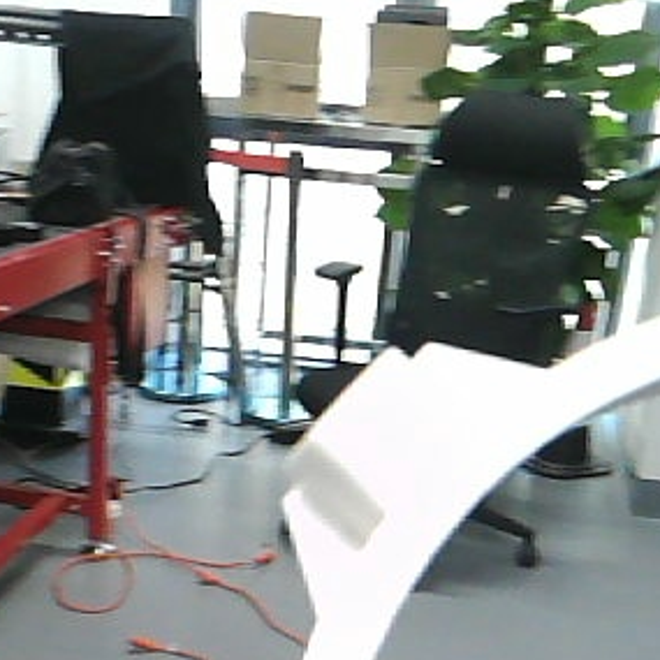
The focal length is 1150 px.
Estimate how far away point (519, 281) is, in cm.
299.3
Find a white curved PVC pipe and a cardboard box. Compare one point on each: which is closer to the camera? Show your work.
White curved PVC pipe: pixel (387, 475), depth ≈ 16.3 cm
Cardboard box: pixel (281, 89), depth ≈ 373.1 cm
Comparison: 16.3 < 373.1
Closer to the camera: white curved PVC pipe
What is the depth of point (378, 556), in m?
0.10
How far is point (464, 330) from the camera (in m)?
3.05
